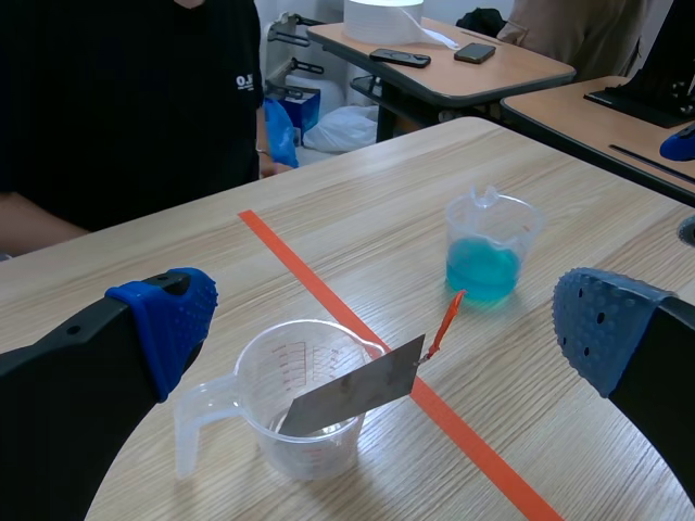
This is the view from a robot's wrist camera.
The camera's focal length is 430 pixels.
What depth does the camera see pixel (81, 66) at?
The depth is 49cm.
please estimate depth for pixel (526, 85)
That's 103cm.
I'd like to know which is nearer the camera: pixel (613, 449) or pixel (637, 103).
Pixel (613, 449) is nearer.
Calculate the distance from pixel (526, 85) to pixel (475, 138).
39cm
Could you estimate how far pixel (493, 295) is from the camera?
I'd estimate 44cm.
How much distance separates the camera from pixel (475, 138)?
I'd say 77cm.
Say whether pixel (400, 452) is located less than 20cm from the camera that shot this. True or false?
false
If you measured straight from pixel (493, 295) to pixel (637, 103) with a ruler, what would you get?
I get 75cm.
